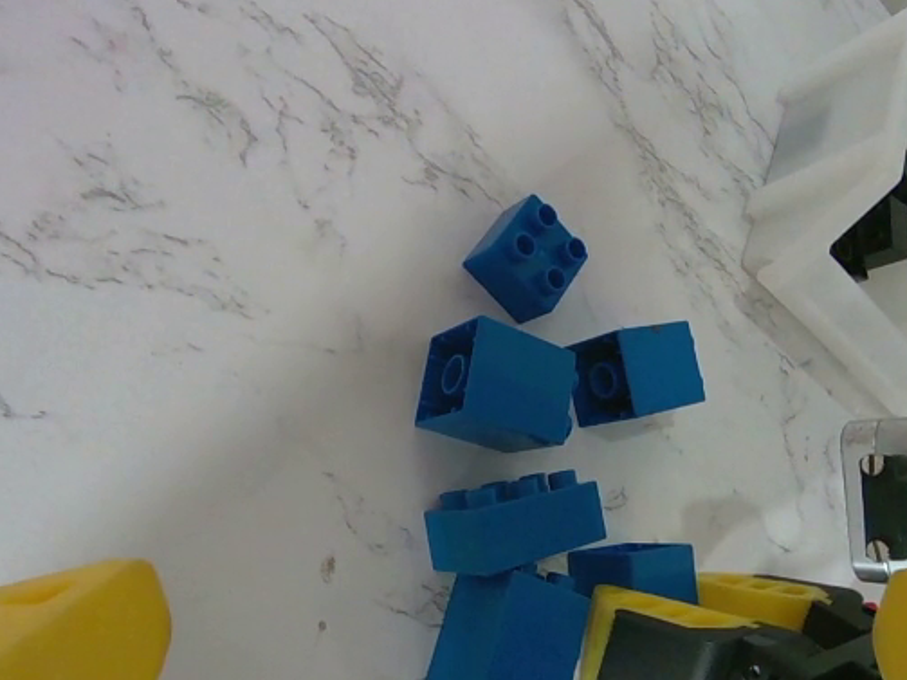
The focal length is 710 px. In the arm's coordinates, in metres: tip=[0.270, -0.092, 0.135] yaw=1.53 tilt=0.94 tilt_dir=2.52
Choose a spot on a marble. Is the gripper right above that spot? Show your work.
Marble: pixel (224, 168)
Spot straight below the gripper: (249, 566)
Gap right in the picture ≈ -0.018 m
Gap up in the picture ≈ 0.114 m
Picture right, in the arm's axes = (cos(yaw), sin(yaw)) = (cos(1.53), sin(1.53)) = (0.041, 0.999)
Picture up, in the arm's axes = (-sin(yaw), cos(yaw)) = (-0.999, 0.041)
Move = gap right × picture right + gap up × picture up = -0.018 × (0.041, 0.999) + 0.114 × (-0.999, 0.041) = (-0.115, -0.013) m
New position = tip + move = (0.270, -0.092) + (-0.115, -0.013) = (0.155, -0.105) m
Length of the move = √((-0.115)² + (-0.013)²) = 0.116 m
Lined up (within 0.02 m)? 0.116 ≥ 0.02, so no
